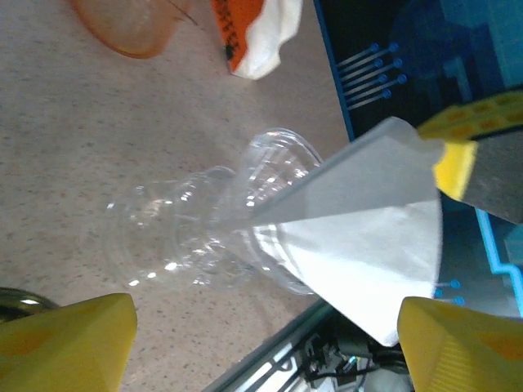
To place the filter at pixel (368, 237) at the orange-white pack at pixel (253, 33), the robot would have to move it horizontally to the left in the image.
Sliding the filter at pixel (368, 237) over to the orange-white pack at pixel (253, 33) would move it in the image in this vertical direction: up.
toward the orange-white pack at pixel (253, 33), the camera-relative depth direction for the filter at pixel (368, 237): farther
